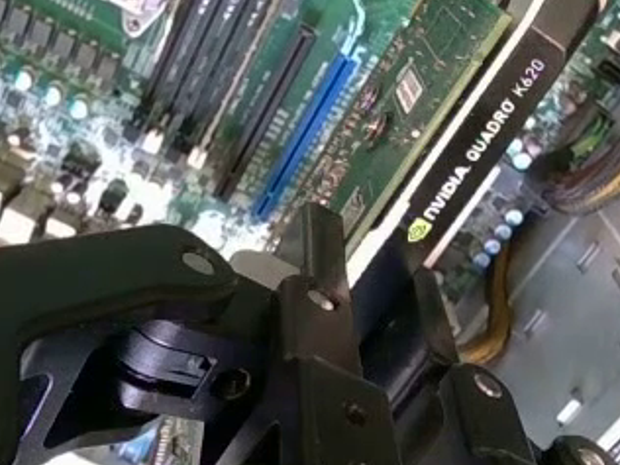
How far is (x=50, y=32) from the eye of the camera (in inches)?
13.61

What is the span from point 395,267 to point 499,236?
248 millimetres

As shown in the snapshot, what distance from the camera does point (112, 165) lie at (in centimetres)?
37.7

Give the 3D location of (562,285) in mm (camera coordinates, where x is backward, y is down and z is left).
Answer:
(-334, 23, -110)

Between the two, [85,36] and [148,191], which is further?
[148,191]

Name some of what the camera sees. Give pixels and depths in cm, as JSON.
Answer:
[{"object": "gpu", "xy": [477, 67], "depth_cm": 13.8}]

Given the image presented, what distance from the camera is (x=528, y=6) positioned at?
0.432ft

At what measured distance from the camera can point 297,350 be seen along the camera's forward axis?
0.339 ft

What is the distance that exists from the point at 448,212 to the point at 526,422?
0.634 feet

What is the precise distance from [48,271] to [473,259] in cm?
31.4

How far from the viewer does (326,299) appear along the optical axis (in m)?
0.120

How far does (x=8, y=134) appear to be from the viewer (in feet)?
1.219

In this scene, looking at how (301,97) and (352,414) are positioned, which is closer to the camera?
(352,414)

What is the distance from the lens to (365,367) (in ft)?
0.482

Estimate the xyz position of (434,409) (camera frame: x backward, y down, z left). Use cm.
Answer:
(-12.0, 2.8, -2.0)

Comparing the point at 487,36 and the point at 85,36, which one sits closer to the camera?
the point at 487,36

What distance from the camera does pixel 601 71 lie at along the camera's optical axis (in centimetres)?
34.5
